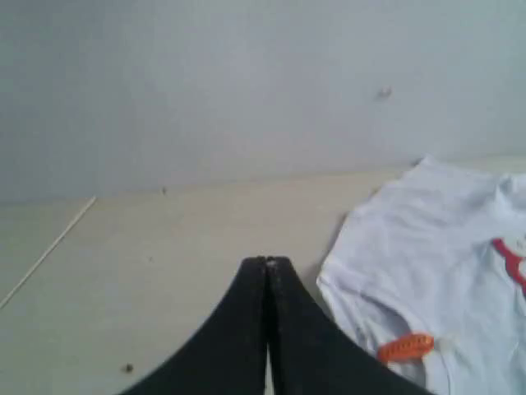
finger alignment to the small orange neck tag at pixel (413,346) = 13 cm to the right, then 18 cm down.
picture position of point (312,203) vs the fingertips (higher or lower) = Higher.
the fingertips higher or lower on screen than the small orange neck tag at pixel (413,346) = Higher.
